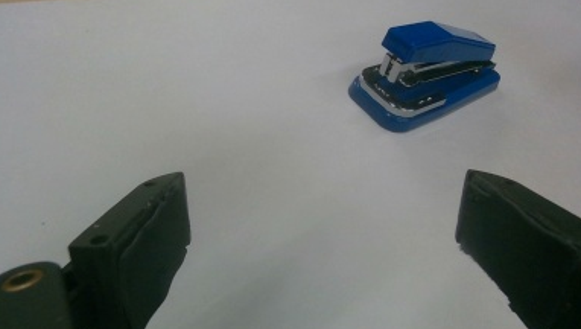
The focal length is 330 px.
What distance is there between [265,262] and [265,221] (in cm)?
2.2

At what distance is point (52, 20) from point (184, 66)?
122mm

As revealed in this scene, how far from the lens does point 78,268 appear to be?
0.062 m

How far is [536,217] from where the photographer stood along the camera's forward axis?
0.069 m

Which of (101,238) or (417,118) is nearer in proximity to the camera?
(101,238)

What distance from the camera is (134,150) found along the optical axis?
0.190 meters

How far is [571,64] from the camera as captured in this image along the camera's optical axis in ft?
1.088

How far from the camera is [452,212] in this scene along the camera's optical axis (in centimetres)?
19.0

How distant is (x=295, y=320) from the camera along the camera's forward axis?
14.0cm

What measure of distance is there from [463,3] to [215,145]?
0.375m

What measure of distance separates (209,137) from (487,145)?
0.192 m

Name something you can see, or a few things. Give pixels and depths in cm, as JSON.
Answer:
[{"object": "stapler", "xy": [426, 73], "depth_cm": 23.4}]

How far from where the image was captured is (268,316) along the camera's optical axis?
0.140 metres

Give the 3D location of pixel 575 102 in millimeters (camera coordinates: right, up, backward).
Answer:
(248, 54, -286)

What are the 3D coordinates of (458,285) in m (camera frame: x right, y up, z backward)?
(0.082, -0.059, -0.160)

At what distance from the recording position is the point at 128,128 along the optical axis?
0.200 m

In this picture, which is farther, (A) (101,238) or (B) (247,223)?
(B) (247,223)

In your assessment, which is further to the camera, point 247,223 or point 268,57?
point 268,57
